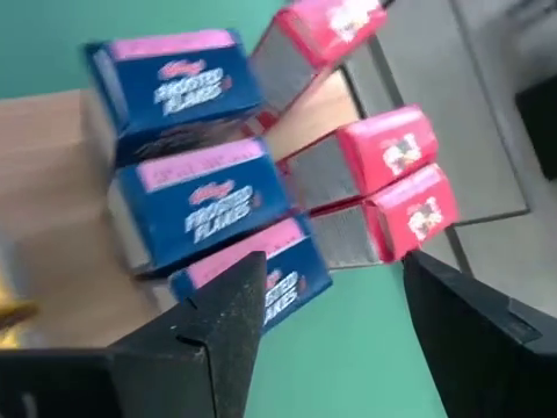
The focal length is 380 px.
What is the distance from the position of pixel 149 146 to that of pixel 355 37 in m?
0.138

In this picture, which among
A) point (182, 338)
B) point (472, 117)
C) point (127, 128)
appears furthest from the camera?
point (472, 117)

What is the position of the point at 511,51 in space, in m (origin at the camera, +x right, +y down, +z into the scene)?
(1.478, -0.999, 2.263)

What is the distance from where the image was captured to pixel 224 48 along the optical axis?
181 millimetres

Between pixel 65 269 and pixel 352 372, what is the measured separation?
0.886 feet

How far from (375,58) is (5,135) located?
1.686m

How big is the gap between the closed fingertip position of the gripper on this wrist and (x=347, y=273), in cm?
29.0

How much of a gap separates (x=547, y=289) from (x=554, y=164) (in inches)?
29.66

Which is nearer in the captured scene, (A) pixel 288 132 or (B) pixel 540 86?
(A) pixel 288 132

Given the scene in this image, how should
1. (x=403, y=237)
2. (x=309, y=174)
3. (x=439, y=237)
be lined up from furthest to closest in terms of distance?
(x=439, y=237) → (x=309, y=174) → (x=403, y=237)

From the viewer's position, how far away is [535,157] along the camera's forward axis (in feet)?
7.128

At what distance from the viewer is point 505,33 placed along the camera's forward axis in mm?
2271

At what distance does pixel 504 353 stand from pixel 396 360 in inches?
14.78

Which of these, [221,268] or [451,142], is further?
[451,142]

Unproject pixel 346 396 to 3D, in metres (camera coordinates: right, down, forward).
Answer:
(0.066, 0.182, 0.362)

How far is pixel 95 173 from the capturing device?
261 mm

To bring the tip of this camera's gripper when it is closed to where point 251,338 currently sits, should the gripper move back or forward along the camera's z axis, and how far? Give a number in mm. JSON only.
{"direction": "back", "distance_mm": 19}

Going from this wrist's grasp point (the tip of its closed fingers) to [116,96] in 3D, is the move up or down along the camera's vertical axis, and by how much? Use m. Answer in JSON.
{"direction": "up", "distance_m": 0.063}

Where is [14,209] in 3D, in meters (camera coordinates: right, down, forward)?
(-0.158, 0.000, 0.237)

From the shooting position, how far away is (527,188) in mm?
2072

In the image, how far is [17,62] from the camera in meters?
0.287

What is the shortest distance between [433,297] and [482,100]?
91.43 inches

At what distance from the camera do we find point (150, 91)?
161 millimetres

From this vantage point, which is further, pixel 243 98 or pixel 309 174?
pixel 309 174

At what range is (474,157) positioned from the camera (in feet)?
6.225

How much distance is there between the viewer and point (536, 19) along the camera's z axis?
2.489m

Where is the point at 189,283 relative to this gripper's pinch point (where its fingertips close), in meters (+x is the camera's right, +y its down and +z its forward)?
(-0.055, 0.013, 0.048)
